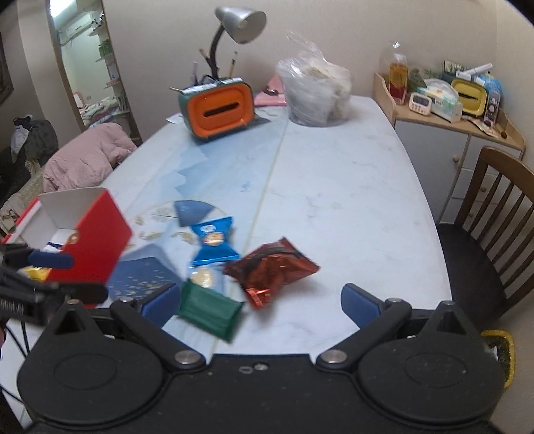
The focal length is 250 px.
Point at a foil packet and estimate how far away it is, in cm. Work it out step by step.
Position in the image: (272, 270)
Endpoints: (242, 288), (298, 251)
Apparent size = √((298 - 242)² + (288 - 251)²) = 67 px
True size ≈ 8.0 cm
Distance from the camera = focal length · true size / apparent size = 250 · 8.0 / 67 = 29.9 cm
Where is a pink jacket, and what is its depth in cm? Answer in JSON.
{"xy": [87, 156], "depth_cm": 90.6}
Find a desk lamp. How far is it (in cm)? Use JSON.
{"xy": [240, 20], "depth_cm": 54.4}
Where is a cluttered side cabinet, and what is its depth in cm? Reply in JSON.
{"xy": [450, 133], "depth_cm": 58.3}
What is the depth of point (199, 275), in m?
0.32
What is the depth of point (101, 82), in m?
2.47
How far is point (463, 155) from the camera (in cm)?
61.3
